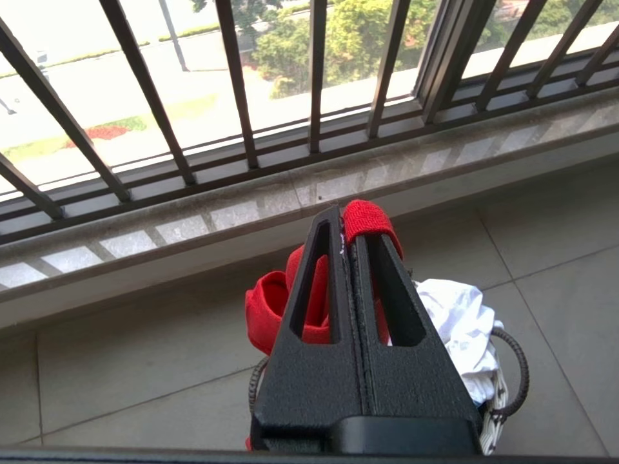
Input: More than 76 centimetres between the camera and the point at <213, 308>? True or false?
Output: True
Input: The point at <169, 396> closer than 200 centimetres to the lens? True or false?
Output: True
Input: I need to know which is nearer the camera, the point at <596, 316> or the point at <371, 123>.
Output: The point at <371, 123>
